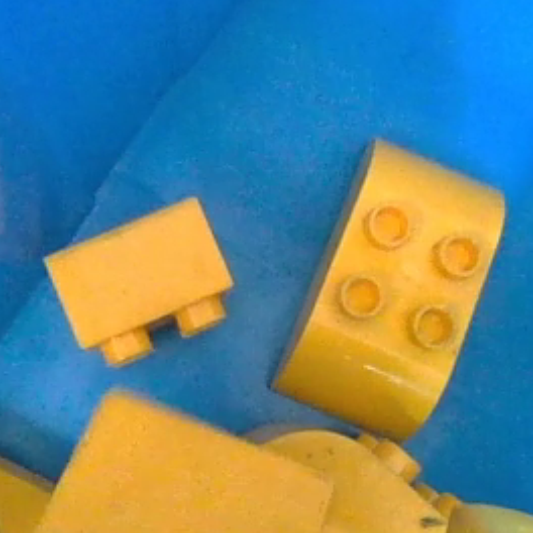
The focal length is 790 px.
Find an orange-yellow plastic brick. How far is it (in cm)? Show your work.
Location: (396, 291)
Edge pixels: (345, 418), (447, 167)
Size in pixels = √((447 − 345)² + (418 − 167)²) = 271 px
Actual size ≈ 5.9 cm
Distance from the camera = focal length × actual size ÷ size in pixels = 790 × 5.9 ÷ 271 = 17.2 cm
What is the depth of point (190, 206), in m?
0.153
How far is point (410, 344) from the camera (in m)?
0.163
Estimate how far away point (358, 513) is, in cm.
14.5
